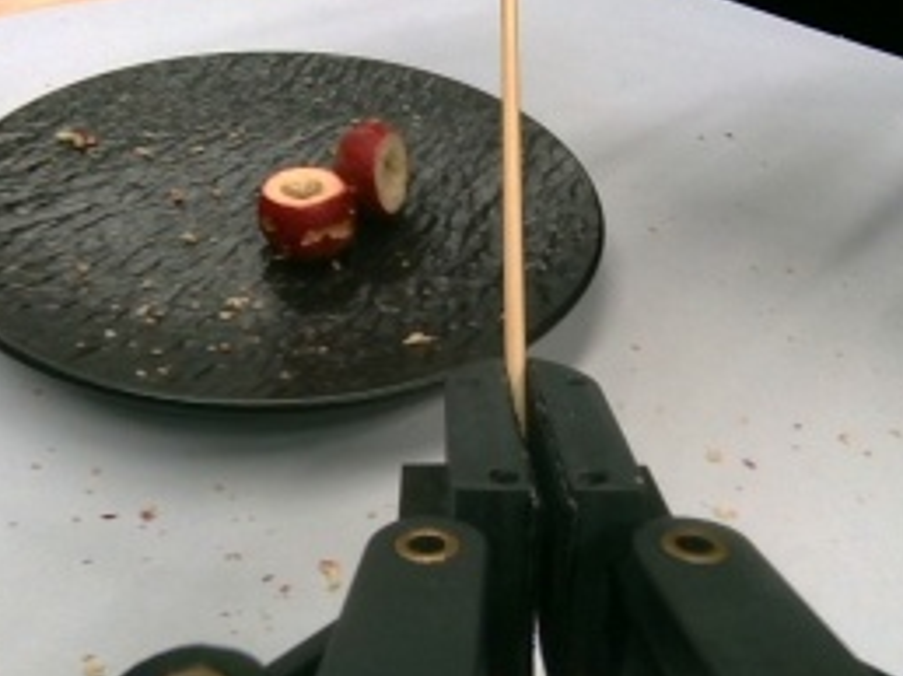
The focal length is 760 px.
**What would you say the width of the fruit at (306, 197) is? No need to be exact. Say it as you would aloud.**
Three centimetres

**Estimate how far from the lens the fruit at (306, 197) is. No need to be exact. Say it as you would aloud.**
Twenty-four centimetres

